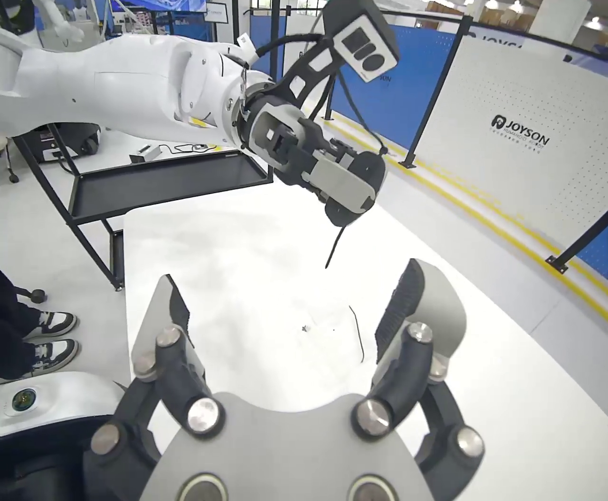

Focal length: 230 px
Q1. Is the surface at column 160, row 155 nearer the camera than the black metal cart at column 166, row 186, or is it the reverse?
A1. black metal cart at column 166, row 186

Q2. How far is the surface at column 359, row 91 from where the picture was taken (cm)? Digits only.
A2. 210.7

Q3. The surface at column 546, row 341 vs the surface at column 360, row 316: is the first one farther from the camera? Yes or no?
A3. Yes.

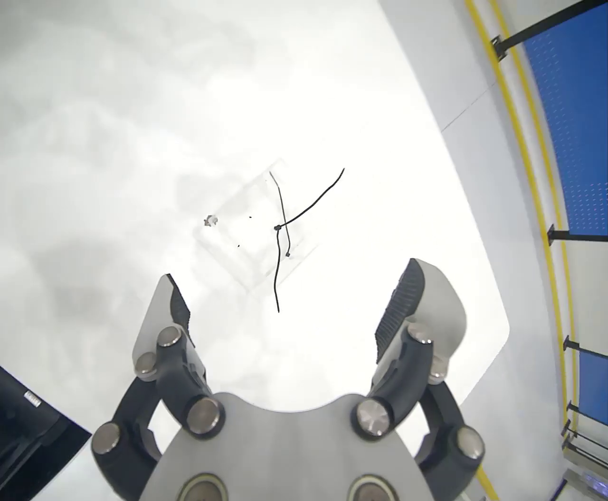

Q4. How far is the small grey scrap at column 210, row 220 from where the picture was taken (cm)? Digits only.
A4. 24.4

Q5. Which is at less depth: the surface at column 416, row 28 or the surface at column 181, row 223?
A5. surface at column 181, row 223

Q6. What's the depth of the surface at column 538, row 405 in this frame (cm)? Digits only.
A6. 198.6

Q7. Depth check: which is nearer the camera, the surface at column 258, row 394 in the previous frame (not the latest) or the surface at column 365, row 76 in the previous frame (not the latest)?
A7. surface at column 365, row 76 in the previous frame (not the latest)

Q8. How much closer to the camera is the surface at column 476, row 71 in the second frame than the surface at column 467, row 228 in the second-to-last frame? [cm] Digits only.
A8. 30.6

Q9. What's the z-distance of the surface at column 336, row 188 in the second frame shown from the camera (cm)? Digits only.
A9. 29.8

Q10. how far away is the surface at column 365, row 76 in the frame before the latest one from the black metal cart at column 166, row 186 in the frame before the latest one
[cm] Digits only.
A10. 89.9

